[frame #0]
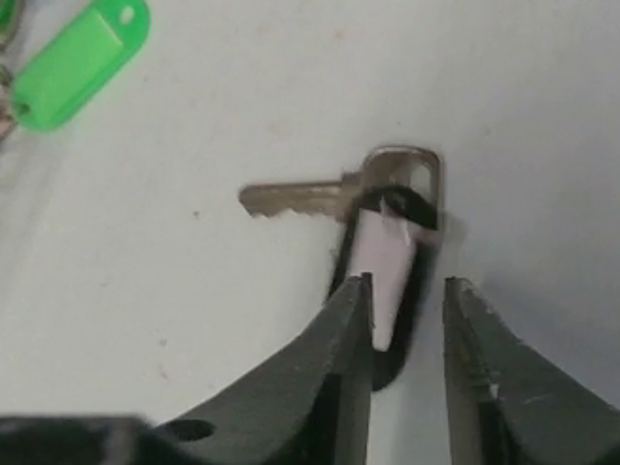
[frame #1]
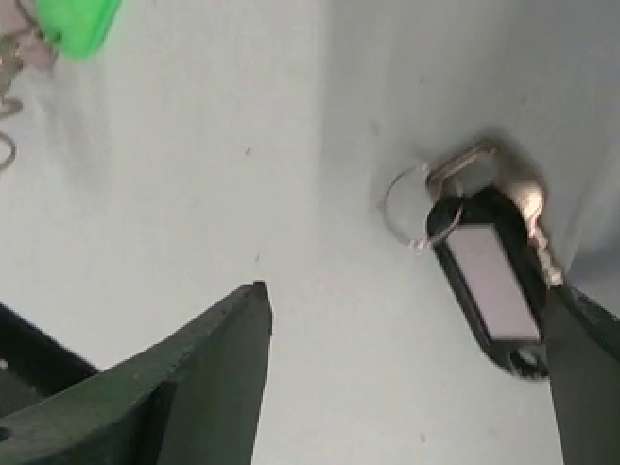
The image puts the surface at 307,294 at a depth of 0.204 m.
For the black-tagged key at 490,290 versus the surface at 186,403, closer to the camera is the surface at 186,403.
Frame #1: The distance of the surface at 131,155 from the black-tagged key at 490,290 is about 0.116 m.
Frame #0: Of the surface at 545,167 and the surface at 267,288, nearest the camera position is the surface at 545,167.
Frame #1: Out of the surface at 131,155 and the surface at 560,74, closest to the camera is the surface at 560,74.
